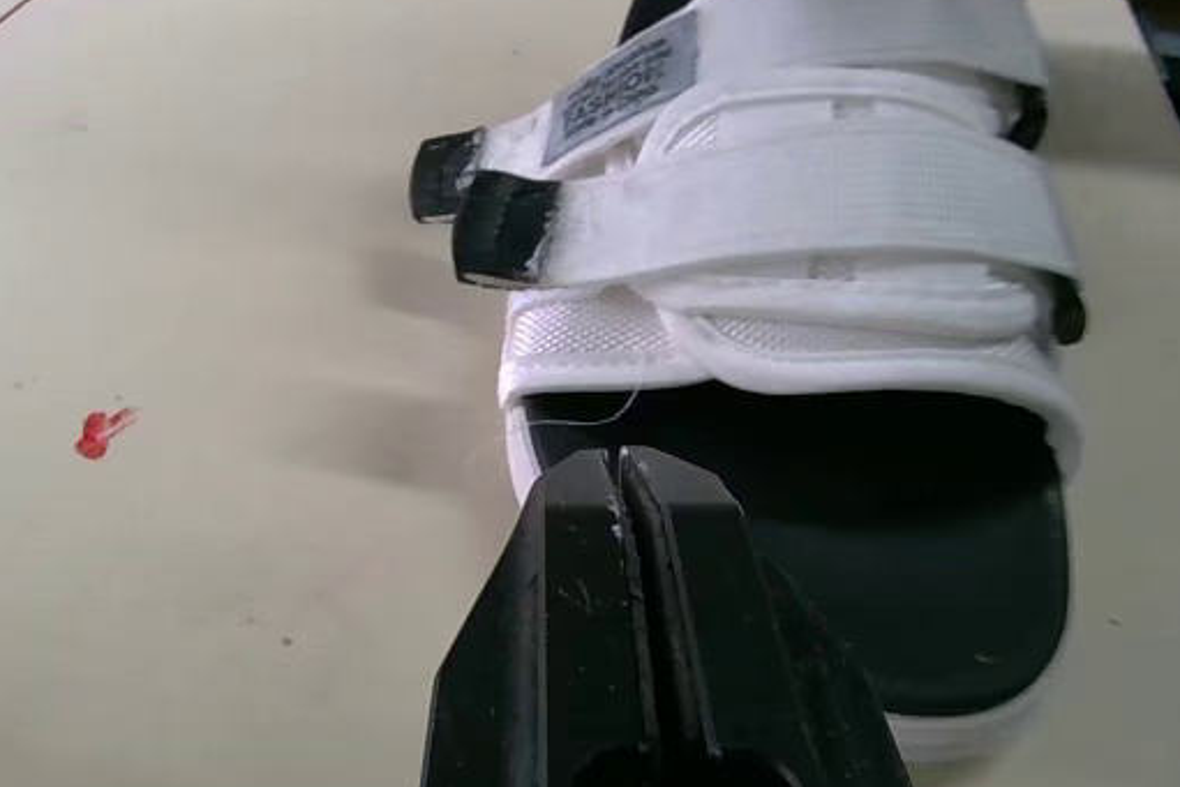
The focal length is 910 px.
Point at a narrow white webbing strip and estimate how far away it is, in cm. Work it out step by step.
Location: (825, 188)
Opposite edges: (558, 208), (1054, 197)
Span in the image = √((1054 − 558)² + (208 − 197)²) = 496 px
Physical span ≈ 8.2 cm
Distance from the camera = focal length × physical span ÷ span in the image = 910 × 8.2 ÷ 496 = 15.0 cm
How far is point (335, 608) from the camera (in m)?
0.150
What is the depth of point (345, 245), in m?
0.213
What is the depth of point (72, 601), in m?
0.149
